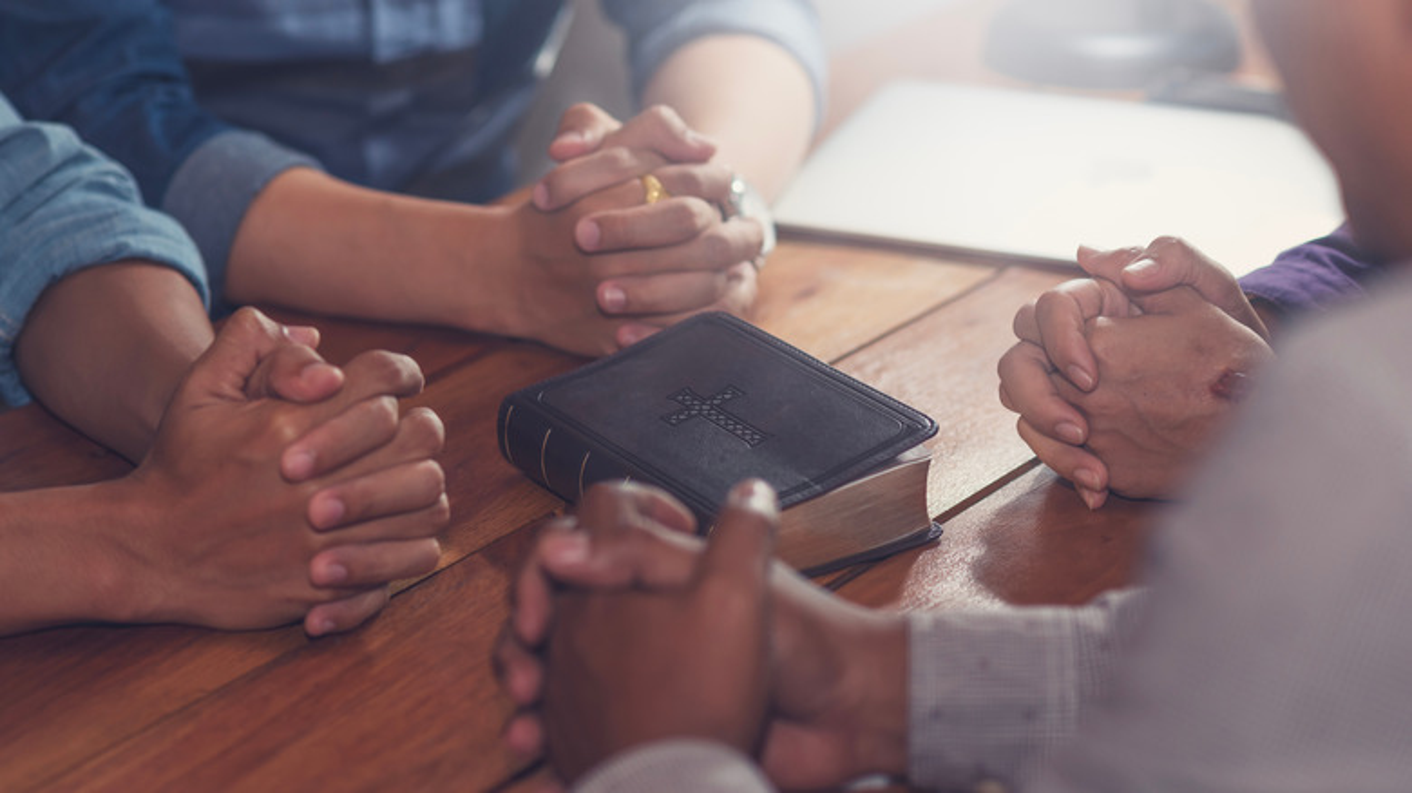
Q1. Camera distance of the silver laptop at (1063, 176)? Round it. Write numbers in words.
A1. one hundred two centimetres

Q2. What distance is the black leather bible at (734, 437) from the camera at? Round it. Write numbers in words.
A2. seventy-six centimetres

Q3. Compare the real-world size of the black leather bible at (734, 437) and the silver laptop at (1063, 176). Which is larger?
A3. the silver laptop

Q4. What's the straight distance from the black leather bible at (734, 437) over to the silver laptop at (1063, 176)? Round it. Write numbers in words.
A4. thirty-four centimetres

